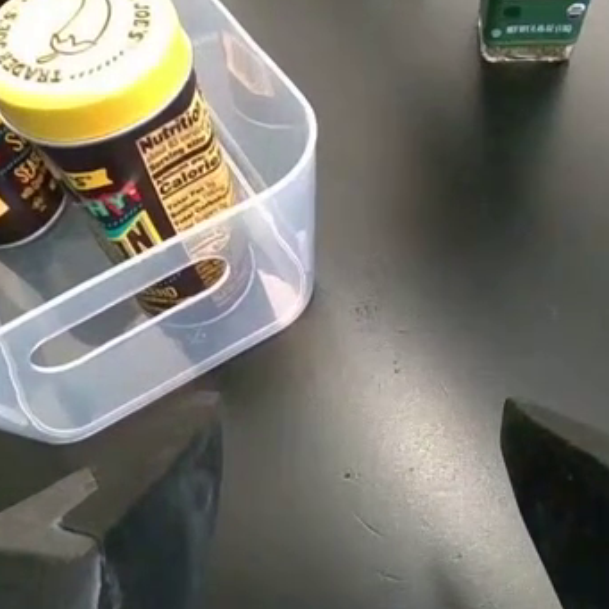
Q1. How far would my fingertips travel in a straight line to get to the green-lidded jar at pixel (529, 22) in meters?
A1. 0.231 meters

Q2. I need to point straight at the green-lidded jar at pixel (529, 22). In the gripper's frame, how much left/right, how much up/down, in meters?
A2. Right by 0.086 meters, then up by 0.090 meters

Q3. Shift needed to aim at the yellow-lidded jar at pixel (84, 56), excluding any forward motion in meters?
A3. Left by 0.063 meters, then up by 0.066 meters

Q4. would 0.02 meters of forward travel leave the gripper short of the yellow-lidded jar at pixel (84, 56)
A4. Yes

